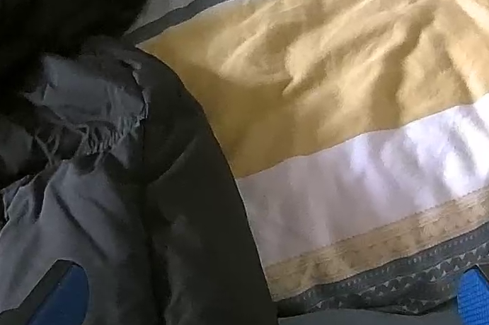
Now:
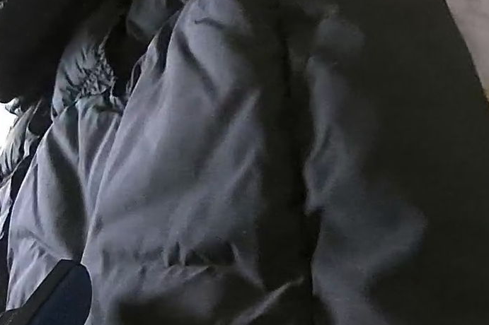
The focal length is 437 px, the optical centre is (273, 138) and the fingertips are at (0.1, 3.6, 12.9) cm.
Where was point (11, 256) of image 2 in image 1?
out of view
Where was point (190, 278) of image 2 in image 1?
out of view
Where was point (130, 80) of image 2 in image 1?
out of view
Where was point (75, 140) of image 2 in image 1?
out of view
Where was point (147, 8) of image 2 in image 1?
[14, 145]
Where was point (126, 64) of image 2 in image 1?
out of view
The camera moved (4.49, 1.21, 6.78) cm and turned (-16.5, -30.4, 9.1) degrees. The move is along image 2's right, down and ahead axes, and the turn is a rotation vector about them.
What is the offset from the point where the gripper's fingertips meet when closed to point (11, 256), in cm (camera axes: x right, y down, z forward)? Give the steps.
In image 1: out of view, so can't triangulate
Estimated depth: about 25.6 cm
Right of the camera: about -18.2 cm
Down from the camera: about 8.2 cm
From the fingertips = (right, down, depth) - fingertips = (-18.2, 8.2, 25.6) - (0.1, 3.6, 12.9) = (-18.3, 4.6, 12.7) cm
Between the fingers? no
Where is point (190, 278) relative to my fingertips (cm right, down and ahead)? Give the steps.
In image 1: out of view, so can't triangulate
Estimated depth: about 9.7 cm
Right of the camera: about -1.9 cm
Down from the camera: about 3.3 cm
From the fingertips = (right, down, depth) - fingertips = (-1.9, 3.3, 9.7) - (0.1, 3.6, 12.9) = (-2.0, -0.3, -3.2) cm
Between the fingers? maybe
